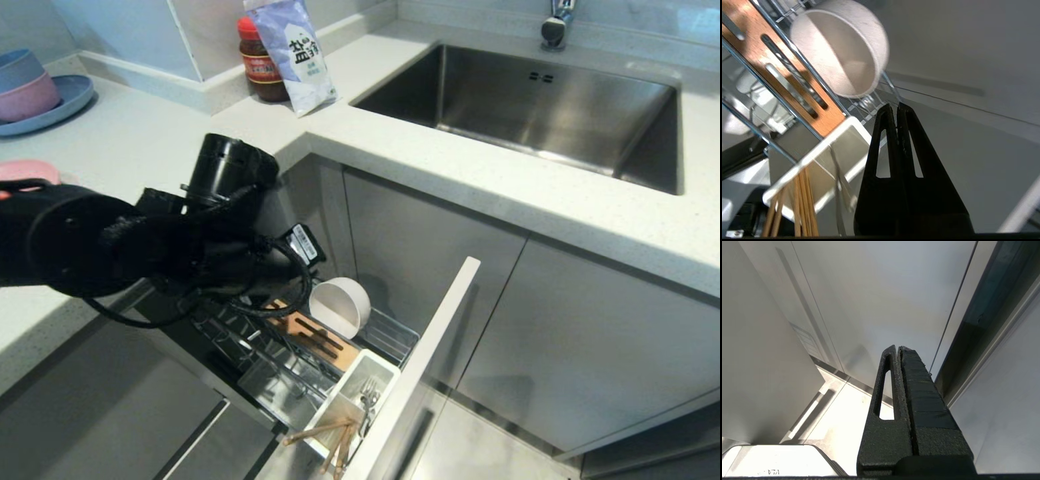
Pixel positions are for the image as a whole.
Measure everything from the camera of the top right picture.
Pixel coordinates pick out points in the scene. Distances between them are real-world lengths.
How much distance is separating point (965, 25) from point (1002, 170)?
0.20 meters

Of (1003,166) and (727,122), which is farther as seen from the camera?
(727,122)

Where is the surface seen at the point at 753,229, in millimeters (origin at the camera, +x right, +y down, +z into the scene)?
(-423, 363, 697)

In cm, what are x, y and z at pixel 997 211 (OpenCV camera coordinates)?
(11.0, 8.6, 20.2)

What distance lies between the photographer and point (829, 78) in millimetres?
281

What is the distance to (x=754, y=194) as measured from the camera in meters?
0.61

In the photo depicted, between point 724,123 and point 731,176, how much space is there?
264mm

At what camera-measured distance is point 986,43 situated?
0.970ft

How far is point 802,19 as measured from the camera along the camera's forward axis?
247 millimetres

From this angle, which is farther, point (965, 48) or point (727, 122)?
point (727, 122)

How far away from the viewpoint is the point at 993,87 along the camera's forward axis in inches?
13.90

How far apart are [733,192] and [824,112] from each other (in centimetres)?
50.1

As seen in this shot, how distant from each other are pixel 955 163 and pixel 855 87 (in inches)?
6.21

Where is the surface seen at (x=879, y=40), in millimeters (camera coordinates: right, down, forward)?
(-2, -85, 233)

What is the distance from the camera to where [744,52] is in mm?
224

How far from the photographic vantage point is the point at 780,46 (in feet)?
0.77

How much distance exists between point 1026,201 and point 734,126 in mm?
874

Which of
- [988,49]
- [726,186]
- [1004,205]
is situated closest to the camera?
[1004,205]

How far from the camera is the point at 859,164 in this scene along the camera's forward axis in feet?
1.04

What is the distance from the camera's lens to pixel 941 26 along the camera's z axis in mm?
332

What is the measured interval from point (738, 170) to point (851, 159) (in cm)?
44.7

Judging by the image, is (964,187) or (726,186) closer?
(964,187)

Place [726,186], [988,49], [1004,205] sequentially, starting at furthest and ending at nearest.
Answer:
[726,186]
[988,49]
[1004,205]
